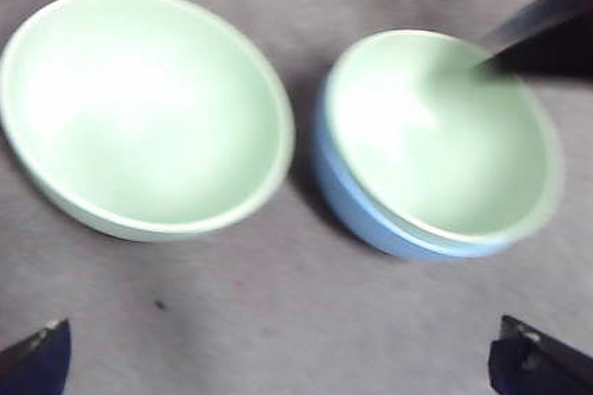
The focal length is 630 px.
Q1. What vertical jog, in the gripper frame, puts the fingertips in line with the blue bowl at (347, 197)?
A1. down by 4.1 cm

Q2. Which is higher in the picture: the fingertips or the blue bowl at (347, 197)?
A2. the blue bowl at (347, 197)

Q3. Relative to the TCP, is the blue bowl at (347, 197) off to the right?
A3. yes

